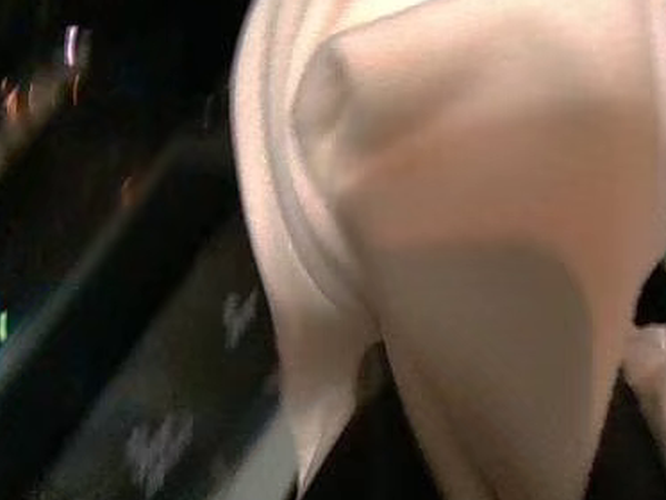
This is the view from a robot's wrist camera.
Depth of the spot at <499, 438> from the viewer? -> 6.1 centimeters.
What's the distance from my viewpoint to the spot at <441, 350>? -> 6.3 centimeters.
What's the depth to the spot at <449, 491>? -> 5.9 centimeters.
